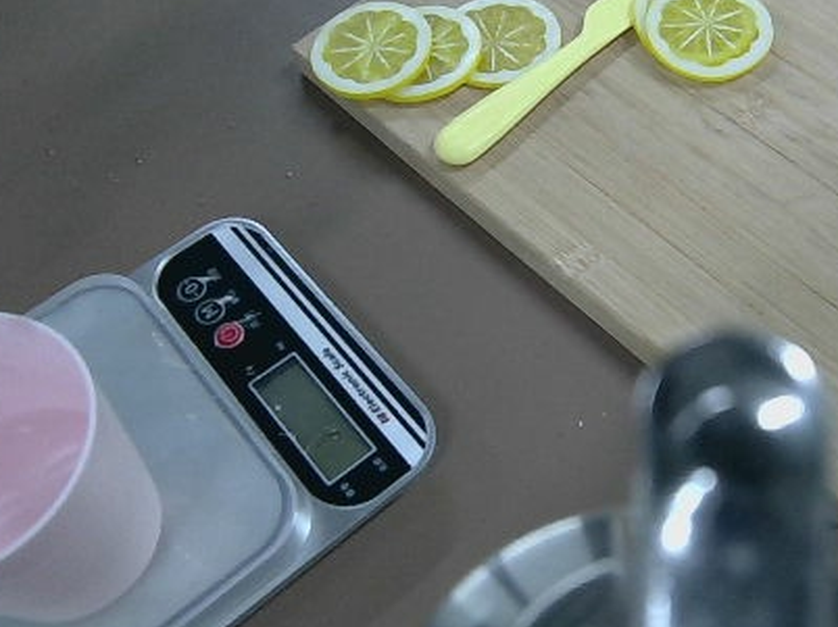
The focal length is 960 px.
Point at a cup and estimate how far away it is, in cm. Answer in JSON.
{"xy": [15, 500], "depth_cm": 30.8}
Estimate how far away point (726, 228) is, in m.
0.397
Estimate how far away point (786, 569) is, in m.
0.191
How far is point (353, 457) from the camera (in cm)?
34.8
